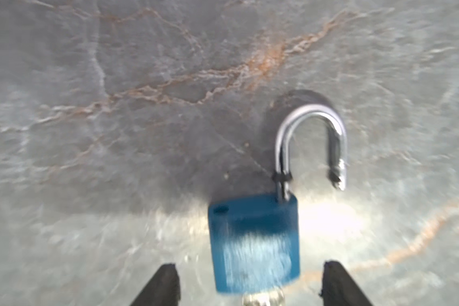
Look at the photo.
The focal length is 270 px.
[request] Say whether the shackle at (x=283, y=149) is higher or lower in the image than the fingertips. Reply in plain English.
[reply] The shackle at (x=283, y=149) is higher in the image.
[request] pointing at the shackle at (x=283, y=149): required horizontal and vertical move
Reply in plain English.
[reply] In the plane perpendicular to the gripper's axis, the tool must move to align with the shackle at (x=283, y=149) by 17mm to the right and 29mm up.
